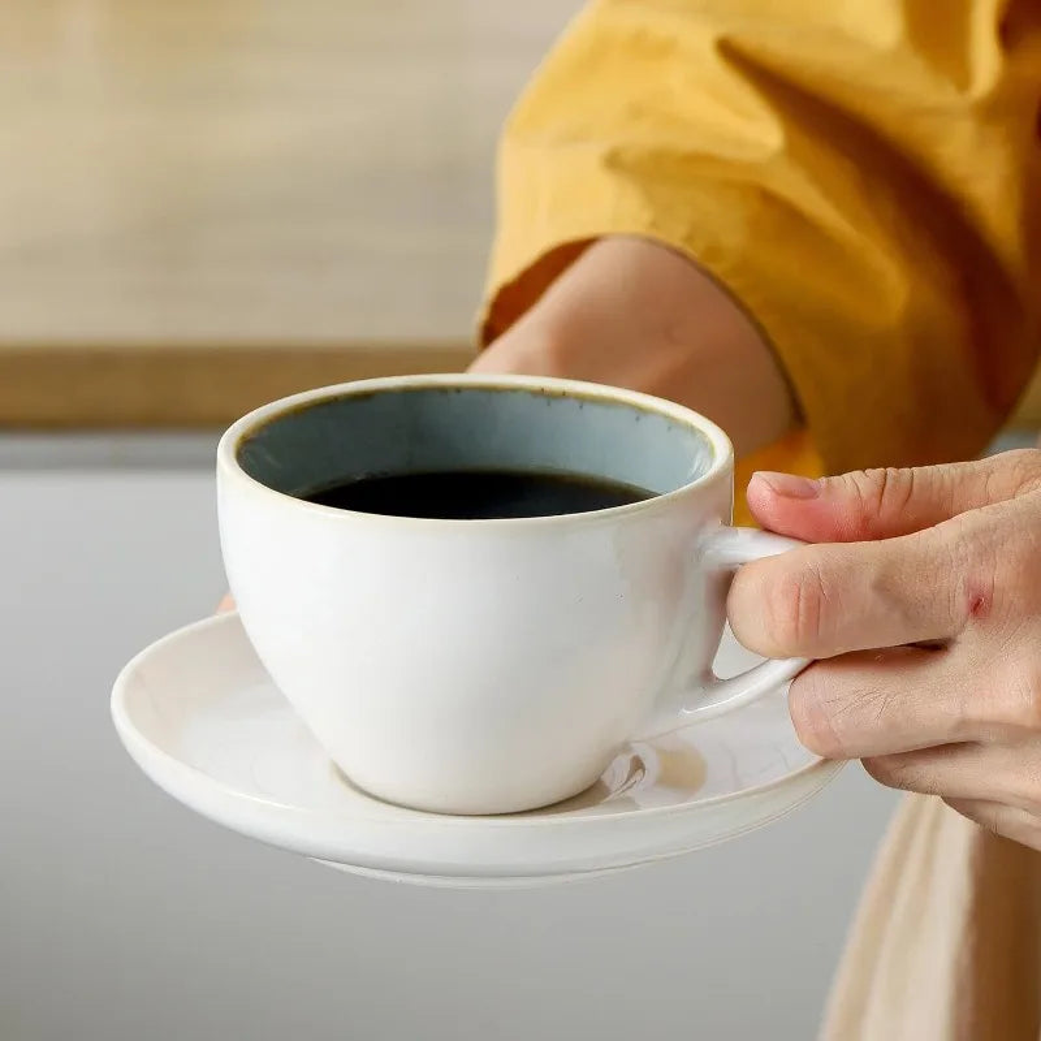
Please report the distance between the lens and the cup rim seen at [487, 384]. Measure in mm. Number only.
518
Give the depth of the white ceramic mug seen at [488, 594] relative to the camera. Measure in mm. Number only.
457
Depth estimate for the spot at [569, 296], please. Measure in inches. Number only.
26.8
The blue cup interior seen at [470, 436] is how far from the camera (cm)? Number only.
51.9
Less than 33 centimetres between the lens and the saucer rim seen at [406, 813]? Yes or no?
No.
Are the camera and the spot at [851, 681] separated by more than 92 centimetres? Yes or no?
No.
